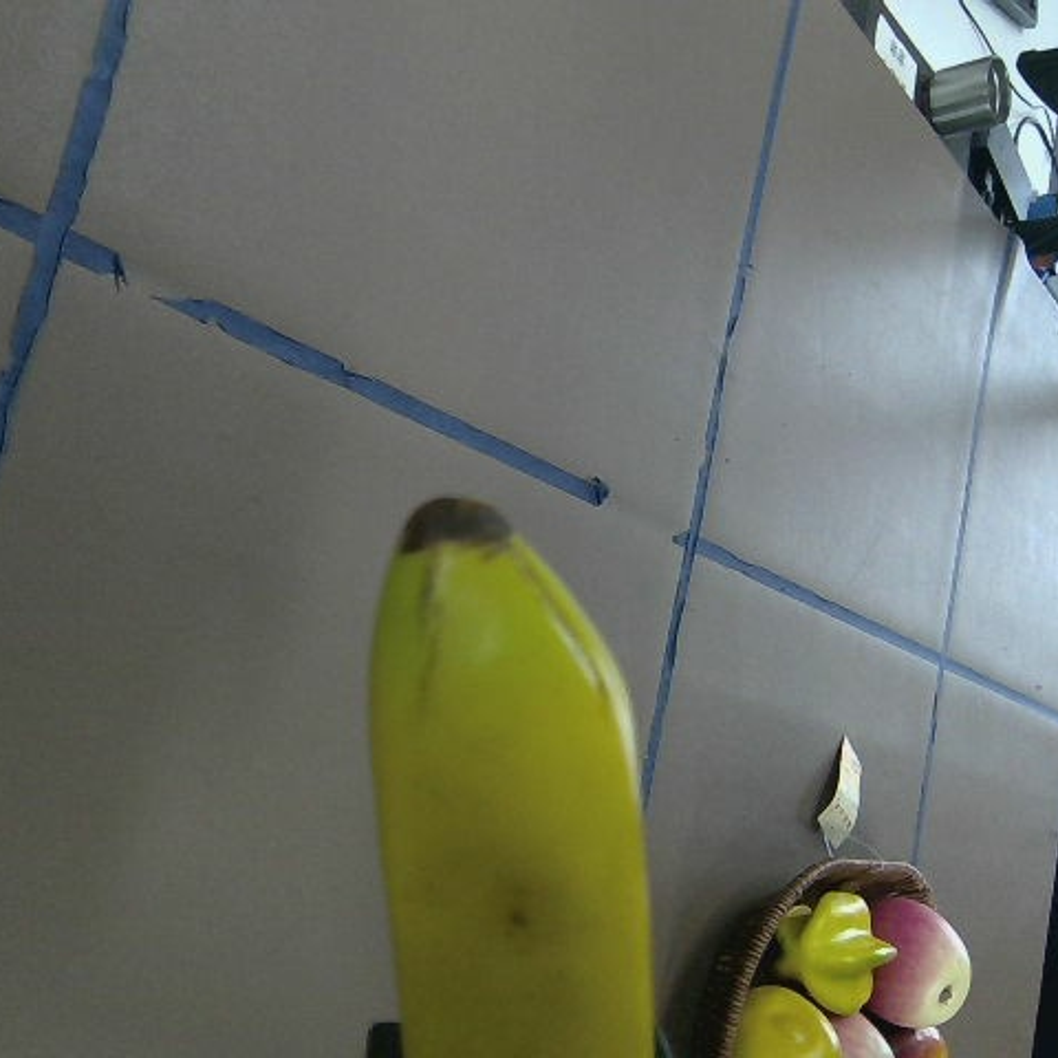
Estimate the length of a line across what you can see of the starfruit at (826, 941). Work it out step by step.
Actual span ≈ 5.9 cm
Opposite edges: (789, 914), (871, 973)
Span in pixels = sqrt((871 - 789)^2 + (973 - 914)^2) = 101 px
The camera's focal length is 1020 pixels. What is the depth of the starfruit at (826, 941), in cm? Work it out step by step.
Depth = focal length * actual span / span in pixels = 1020 * 5.9 / 101 = 59.6 cm
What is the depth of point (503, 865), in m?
0.127
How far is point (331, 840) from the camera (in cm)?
42.9
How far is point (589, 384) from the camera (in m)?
0.533
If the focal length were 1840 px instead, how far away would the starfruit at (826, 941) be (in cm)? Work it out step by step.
Depth = focal length * actual span / span in pixels = 1840 * 5.9 / 101 = 107.5 cm
